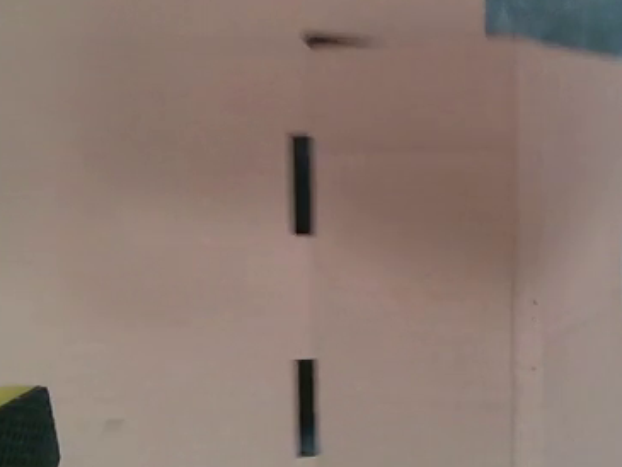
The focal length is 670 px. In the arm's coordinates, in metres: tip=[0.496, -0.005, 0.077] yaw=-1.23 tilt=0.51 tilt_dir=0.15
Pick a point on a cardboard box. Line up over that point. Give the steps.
Cardboard box: pixel (132, 201)
Spot straight below the gripper: (364, 354)
Offset right in the picture ≈ -0.049 m
Offset up in the picture ≈ 0.031 m
Picture right, in the arm's axes = (cos(yaw), sin(yaw)) = (cos(-1.23), sin(-1.23)) = (0.334, -0.942)
Picture up, in the arm's axes = (-sin(yaw), cos(yaw)) = (0.942, 0.334)
Move = offset right × picture right + offset up × picture up = -0.049 × (0.334, -0.942) + 0.031 × (0.942, 0.334) = (0.013, 0.057) m
New position = tip + move = (0.496, -0.005) + (0.013, 0.057) = (0.509, 0.052) m
Length of the move = √(0.013² + 0.057²) = 0.058 m
Lined up before moving (within 0.02 m)? 0.058 ≥ 0.02, so no
